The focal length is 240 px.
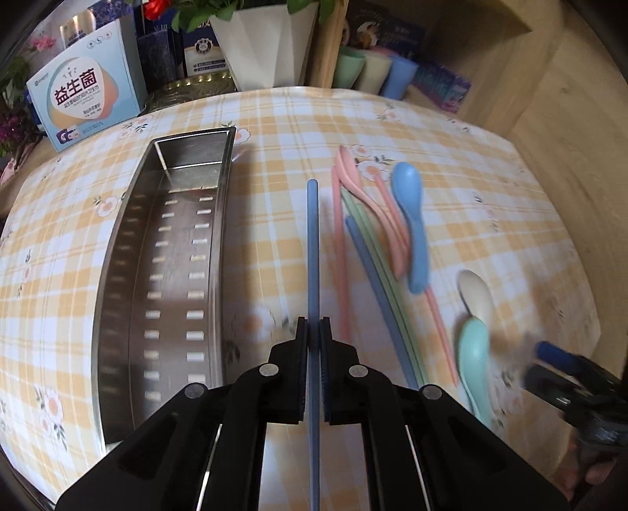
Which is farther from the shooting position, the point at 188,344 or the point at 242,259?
the point at 242,259

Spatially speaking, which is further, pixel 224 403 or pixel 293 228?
pixel 293 228

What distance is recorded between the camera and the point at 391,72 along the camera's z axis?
14.48 inches

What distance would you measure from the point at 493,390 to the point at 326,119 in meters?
0.39

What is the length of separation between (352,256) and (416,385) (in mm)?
119

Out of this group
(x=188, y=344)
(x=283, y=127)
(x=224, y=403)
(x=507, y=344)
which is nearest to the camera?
(x=224, y=403)

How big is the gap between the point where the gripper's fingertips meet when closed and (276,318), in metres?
0.05

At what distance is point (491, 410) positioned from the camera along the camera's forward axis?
5.36 inches

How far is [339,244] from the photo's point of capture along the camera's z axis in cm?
20.5

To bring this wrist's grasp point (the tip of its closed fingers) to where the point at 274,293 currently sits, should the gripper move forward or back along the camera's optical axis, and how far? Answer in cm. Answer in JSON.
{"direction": "forward", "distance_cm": 4.8}

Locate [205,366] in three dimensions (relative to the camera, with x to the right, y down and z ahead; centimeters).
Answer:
(-7.5, 7.3, 14.5)

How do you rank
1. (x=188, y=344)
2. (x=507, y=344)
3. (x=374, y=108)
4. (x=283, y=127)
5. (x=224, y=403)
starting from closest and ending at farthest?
1. (x=224, y=403)
2. (x=188, y=344)
3. (x=507, y=344)
4. (x=283, y=127)
5. (x=374, y=108)

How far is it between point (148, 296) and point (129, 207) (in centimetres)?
7.7

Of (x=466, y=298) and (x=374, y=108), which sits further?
(x=374, y=108)

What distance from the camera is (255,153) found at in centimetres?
25.0

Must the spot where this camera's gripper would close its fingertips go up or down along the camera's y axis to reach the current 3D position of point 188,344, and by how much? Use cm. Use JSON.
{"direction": "down", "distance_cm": 2.5}

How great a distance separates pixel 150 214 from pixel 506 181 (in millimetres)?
550

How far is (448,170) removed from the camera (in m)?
0.29

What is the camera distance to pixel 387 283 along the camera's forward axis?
7.53 inches

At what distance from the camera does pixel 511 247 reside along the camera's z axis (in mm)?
240

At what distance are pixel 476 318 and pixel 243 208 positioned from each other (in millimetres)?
228

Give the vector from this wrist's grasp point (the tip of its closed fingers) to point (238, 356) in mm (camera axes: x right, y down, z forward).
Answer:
(-51, 31, 22)

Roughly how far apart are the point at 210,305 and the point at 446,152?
1.272 ft

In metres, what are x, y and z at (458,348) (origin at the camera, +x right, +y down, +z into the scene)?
(0.127, 0.076, 0.173)

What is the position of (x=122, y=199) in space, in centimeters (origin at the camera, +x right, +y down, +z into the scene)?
(-21.2, -6.9, 20.1)

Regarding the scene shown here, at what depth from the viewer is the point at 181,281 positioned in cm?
17.1

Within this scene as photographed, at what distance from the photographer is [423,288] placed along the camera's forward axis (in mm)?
188
